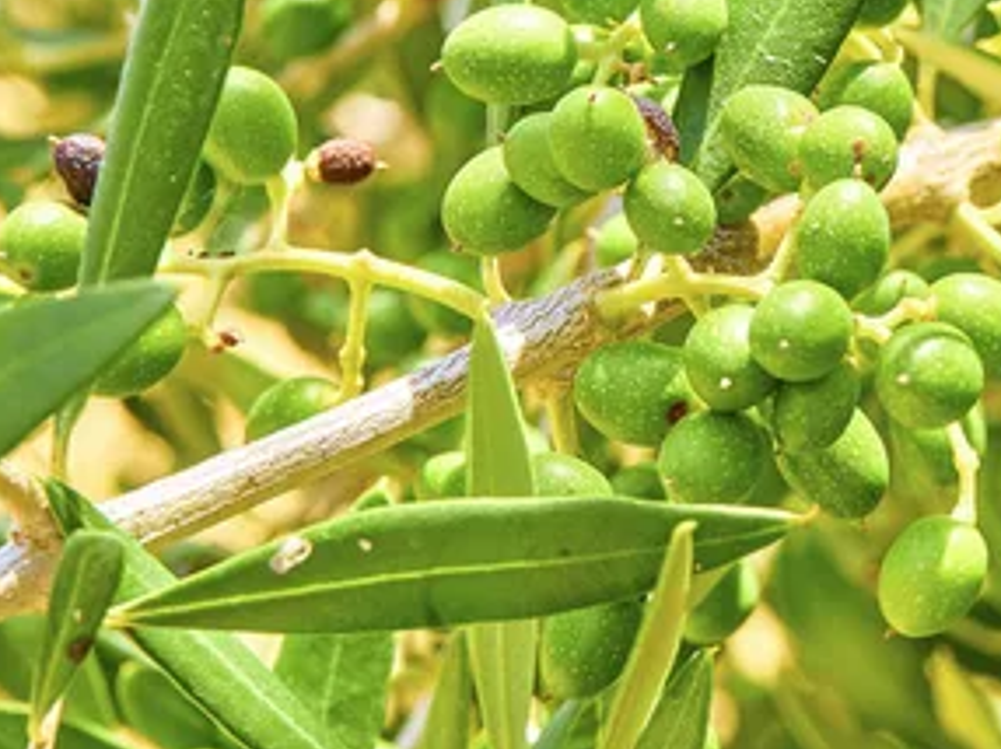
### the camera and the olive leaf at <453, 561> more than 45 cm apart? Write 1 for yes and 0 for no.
0

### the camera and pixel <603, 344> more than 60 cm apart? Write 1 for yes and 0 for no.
0

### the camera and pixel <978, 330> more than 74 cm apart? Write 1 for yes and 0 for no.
0

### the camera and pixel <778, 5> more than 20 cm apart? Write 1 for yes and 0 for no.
1

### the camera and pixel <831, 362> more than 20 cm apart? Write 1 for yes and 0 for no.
1

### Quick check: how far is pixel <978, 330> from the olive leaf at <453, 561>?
5.5 cm

